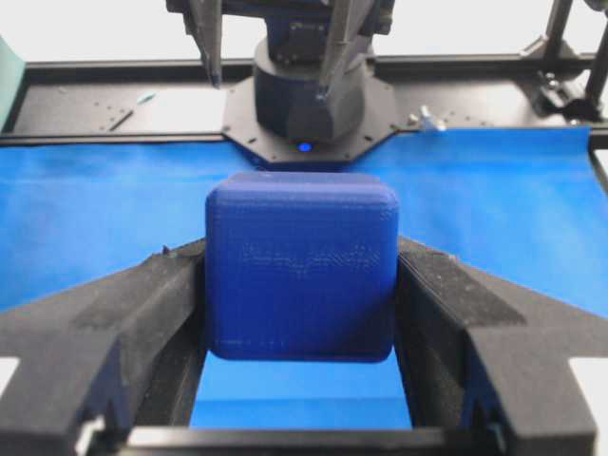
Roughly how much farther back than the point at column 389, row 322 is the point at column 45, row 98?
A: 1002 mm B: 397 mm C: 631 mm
C: 631 mm
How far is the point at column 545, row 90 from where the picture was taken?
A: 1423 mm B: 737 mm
B: 737 mm
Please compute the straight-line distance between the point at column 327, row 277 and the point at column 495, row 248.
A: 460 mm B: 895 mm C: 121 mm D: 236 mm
A: 460 mm
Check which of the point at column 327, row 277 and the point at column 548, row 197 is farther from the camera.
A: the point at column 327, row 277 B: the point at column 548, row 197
B: the point at column 548, row 197
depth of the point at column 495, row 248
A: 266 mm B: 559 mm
B: 559 mm
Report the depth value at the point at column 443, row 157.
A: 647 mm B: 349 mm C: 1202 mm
A: 647 mm
